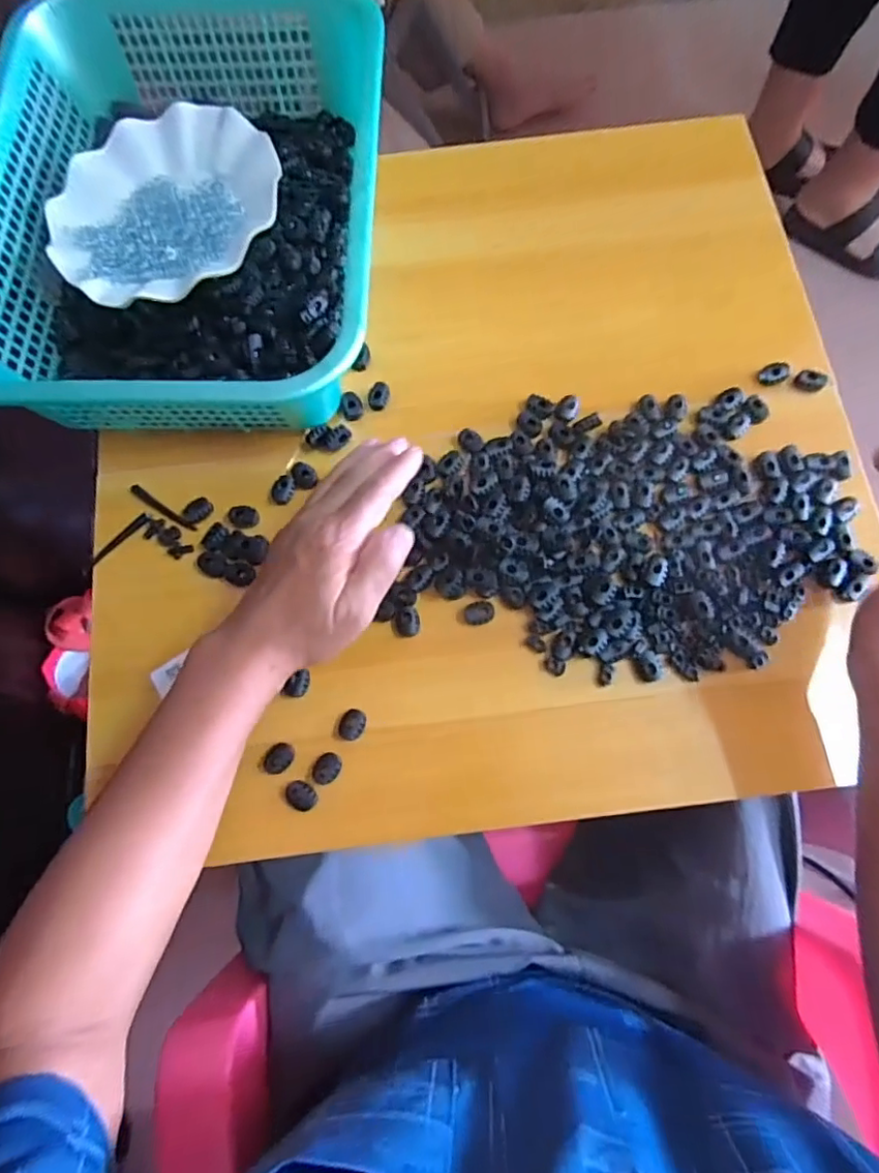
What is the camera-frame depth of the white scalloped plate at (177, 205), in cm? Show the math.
Edge pixels: (45, 205), (276, 205)
Physical size across the view ≈ 18.2 cm
Apparent size = 276 - 45 = 231 px
Focal length ≈ 600 px
Depth = focal length * physical size / apparent size = 600 * 18.2 / 231 = 47.3 cm
